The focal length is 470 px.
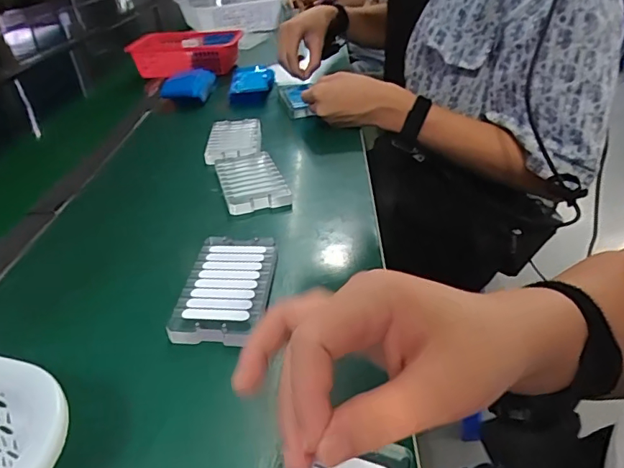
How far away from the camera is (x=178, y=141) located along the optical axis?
61.6 centimetres

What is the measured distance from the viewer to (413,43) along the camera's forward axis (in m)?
0.64

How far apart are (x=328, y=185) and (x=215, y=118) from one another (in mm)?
270

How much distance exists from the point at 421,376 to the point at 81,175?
1.708 ft

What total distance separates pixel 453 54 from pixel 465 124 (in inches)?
3.42

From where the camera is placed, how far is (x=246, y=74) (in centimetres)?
82.0

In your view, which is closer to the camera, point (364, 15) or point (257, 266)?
point (257, 266)

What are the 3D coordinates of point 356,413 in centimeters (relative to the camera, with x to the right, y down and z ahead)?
(1.8, 7.2, 18.9)

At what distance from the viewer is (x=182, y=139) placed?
2.050ft

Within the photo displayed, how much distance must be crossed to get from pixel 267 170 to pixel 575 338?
37.3 centimetres

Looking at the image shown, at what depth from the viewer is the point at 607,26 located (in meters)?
0.49

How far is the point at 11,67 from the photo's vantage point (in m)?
1.67

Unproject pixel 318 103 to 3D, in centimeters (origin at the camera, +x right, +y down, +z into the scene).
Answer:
(0.8, -17.2, 61.8)

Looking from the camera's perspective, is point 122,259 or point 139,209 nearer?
point 122,259

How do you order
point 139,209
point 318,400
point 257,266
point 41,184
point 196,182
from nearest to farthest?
point 318,400, point 257,266, point 139,209, point 196,182, point 41,184

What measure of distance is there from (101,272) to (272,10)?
1.10 meters

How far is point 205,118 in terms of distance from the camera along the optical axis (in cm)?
69.7

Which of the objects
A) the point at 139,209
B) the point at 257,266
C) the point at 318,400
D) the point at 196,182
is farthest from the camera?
the point at 196,182

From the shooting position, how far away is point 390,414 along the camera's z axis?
0.19 m

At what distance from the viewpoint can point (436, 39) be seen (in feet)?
1.98

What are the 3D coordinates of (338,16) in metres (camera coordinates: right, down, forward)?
(0.045, -0.384, 0.831)

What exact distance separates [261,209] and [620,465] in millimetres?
352

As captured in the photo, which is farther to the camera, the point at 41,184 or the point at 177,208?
the point at 41,184
